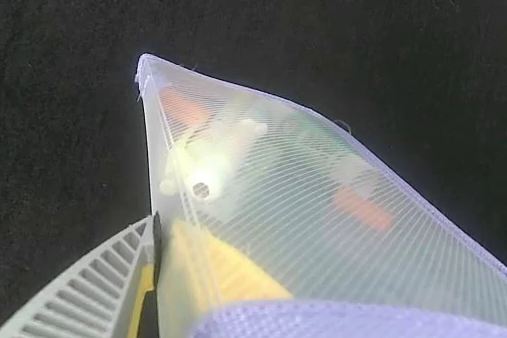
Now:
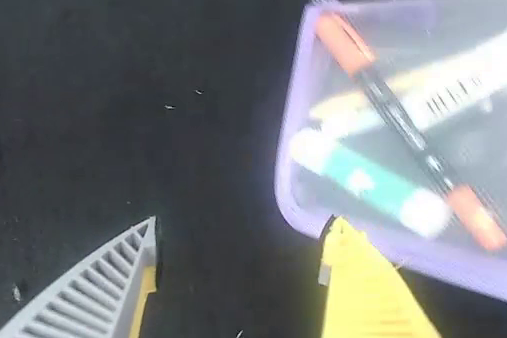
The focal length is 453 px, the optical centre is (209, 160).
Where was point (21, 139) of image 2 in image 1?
[24, 84]
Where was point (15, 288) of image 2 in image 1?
out of view
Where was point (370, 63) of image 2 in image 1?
moved
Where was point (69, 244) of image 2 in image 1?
[30, 202]
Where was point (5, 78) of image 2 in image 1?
[33, 21]
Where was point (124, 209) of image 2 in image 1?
[98, 188]
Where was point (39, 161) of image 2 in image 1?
[33, 112]
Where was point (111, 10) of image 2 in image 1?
[159, 3]
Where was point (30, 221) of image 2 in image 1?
[0, 165]
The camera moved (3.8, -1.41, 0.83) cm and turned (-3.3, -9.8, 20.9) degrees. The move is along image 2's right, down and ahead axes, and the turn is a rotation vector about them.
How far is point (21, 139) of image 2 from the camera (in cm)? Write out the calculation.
In image 1: (24, 84)
Lens distortion: small
Without the rotation = (24, 84) rotated by (3.3, 9.8, -20.9) degrees = (88, 117)
Parallax in x = 88 - 21 = 67 px
Pixels from centre = 88 - 209 = -121 px
Depth = (focal length · move right - pixels from centre · move ahead) / parallax = (453 · 3.8 - (-121) · 0.83) / 67 = (1721.4 - (-100.43)) / 67 = 1821.83 / 67 = 27.2 cm
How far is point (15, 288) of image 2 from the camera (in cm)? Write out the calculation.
In image 1: out of view, so can't triangulate
Estimated depth ≈ 27.3 cm
